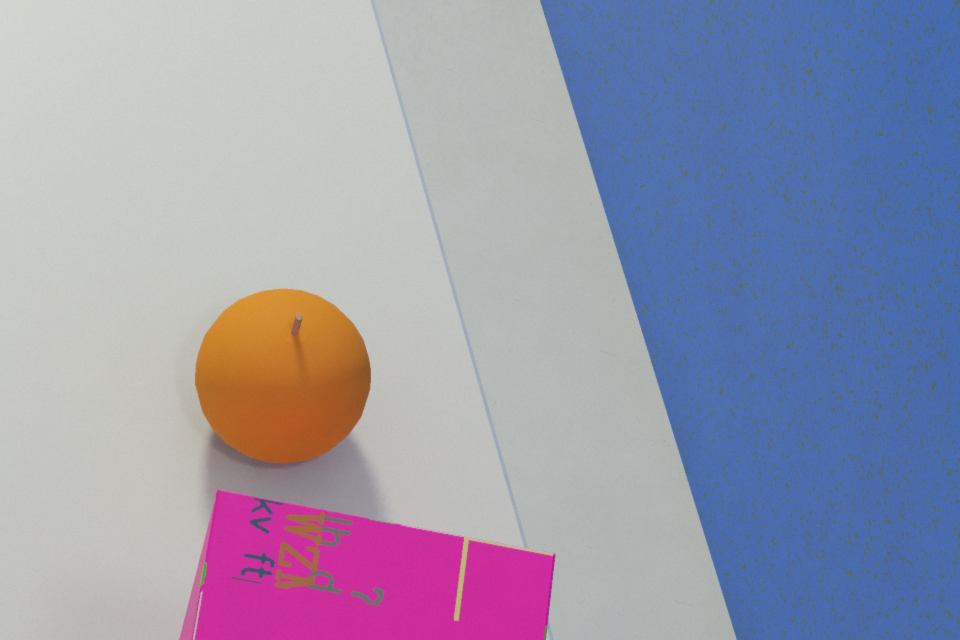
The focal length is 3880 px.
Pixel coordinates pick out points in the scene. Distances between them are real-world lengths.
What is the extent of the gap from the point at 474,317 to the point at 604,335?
7.3 cm

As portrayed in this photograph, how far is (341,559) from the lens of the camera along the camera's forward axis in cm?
113.0

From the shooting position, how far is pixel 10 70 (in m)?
1.405

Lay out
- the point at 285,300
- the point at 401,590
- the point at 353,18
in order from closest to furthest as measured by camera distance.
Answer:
the point at 401,590, the point at 285,300, the point at 353,18

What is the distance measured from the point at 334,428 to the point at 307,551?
18.1 cm

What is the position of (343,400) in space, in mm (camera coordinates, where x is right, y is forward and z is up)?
(-46, 1304, -27)

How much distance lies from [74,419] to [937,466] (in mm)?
557

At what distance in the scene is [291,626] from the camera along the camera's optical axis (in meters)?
1.115

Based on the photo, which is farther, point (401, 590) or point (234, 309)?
point (234, 309)

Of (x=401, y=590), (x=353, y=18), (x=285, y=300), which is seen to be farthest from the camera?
(x=353, y=18)

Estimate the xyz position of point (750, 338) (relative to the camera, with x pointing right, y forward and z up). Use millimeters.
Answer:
(138, 1982, -9)

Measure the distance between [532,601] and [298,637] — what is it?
0.071 metres

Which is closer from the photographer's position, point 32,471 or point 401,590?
point 401,590

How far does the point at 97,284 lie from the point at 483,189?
0.830 metres

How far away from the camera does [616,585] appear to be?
2.056 metres

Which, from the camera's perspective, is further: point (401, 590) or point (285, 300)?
point (285, 300)

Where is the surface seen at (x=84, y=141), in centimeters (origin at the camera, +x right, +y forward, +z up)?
(-14.2, 139.4, 6.4)

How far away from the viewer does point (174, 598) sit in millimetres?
1301

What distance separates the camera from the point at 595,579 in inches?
80.92

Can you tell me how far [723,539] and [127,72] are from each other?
720 millimetres

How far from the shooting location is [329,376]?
1.299 m

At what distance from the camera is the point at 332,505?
1.332 meters

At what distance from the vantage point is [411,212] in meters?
1.404
